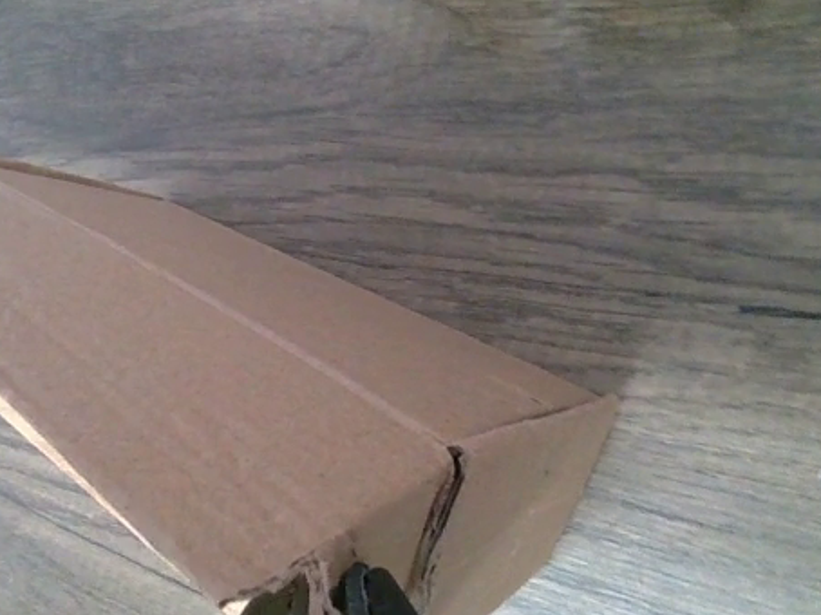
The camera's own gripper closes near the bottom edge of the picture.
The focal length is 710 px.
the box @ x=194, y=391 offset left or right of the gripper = 21 mm left
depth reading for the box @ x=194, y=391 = 111 mm
